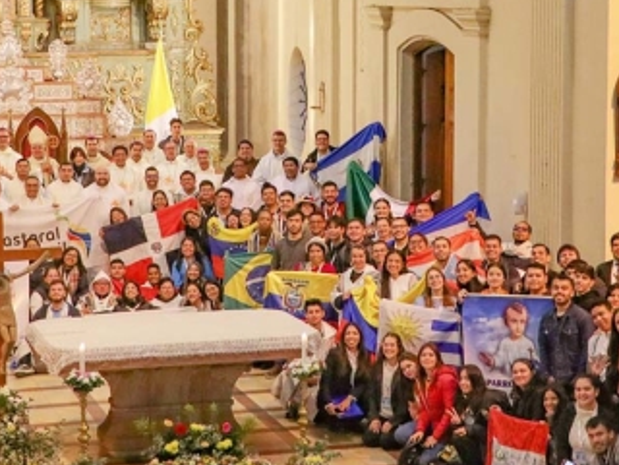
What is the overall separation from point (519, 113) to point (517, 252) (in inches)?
84.4

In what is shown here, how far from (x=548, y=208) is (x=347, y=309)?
2.70m

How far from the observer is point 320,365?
15.2 meters

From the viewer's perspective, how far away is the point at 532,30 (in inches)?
713

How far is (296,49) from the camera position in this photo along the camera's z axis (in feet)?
89.1

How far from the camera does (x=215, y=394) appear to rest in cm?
1497

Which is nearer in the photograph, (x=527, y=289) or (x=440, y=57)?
(x=527, y=289)

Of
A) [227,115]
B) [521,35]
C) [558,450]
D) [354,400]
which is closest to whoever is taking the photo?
[558,450]

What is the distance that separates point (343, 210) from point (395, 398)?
19.2 ft

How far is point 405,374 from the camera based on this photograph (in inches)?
590

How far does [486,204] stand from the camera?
784 inches

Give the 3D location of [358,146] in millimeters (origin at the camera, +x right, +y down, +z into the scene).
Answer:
(569, -994, 22255)

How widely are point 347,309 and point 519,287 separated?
1462 millimetres

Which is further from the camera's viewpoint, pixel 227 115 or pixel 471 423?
pixel 227 115

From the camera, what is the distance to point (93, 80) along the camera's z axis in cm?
2840

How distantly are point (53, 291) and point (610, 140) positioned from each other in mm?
5174

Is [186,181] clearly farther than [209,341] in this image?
Yes

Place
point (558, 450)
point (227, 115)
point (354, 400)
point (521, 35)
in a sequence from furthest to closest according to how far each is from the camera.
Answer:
1. point (227, 115)
2. point (521, 35)
3. point (354, 400)
4. point (558, 450)

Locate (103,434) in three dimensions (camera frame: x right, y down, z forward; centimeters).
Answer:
(-161, 158, 1497)

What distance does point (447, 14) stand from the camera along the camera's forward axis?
67.4 ft

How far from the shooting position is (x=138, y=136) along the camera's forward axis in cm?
2813

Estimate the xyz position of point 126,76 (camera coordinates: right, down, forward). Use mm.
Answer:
(-2769, -2359, 29103)

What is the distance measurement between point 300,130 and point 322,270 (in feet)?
34.0
